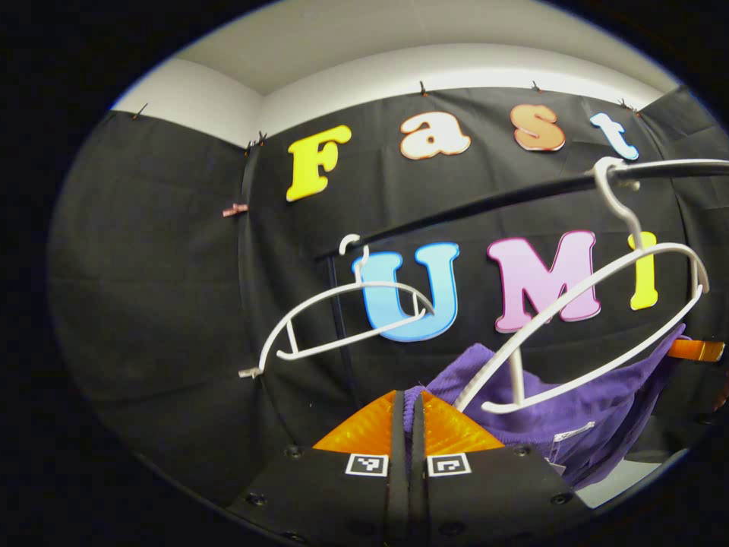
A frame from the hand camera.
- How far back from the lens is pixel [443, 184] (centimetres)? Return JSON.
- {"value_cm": 67.2}
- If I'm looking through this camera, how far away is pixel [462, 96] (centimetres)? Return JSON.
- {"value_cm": 64.7}
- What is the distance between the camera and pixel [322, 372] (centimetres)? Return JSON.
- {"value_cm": 82.4}
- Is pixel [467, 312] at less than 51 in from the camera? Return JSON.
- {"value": true}
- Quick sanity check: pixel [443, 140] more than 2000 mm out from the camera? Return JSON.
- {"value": false}
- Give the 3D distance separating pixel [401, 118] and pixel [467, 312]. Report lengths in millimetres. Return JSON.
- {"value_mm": 810}
